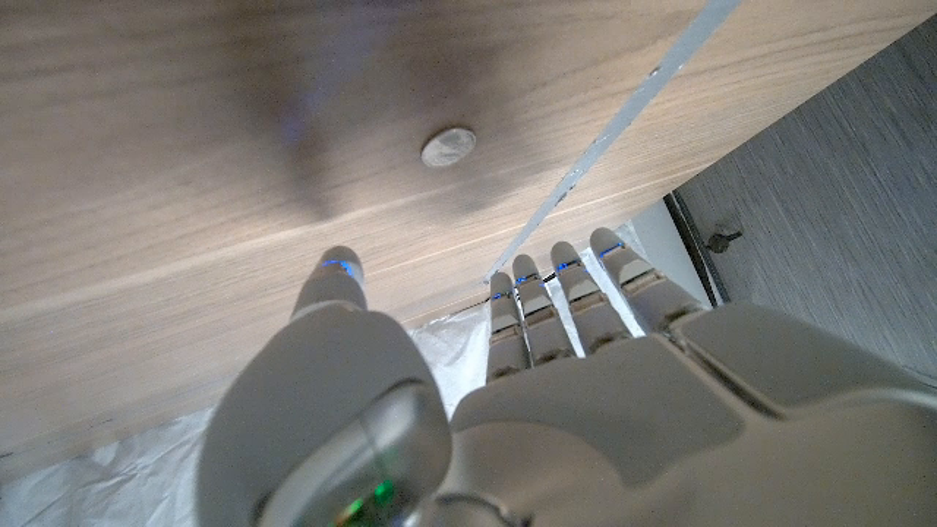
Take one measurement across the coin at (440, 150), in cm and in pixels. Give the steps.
Real span ≈ 2.4 cm
Opposite edges: (421, 160), (475, 133)
Span in the image = √((475 − 421)² + (160 − 133)²) = 60 px
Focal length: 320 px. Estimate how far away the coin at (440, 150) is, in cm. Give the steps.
Distance = focal length × real span ÷ span in the image = 320 × 2.4 ÷ 60 = 12.8 cm
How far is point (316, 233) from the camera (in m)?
0.16
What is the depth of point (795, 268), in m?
1.34
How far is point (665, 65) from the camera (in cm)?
14.0
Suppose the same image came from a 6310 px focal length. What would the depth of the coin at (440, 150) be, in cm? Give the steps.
Distance = focal length × real span ÷ span in the image = 6310 × 2.4 ÷ 60 = 252.4 cm
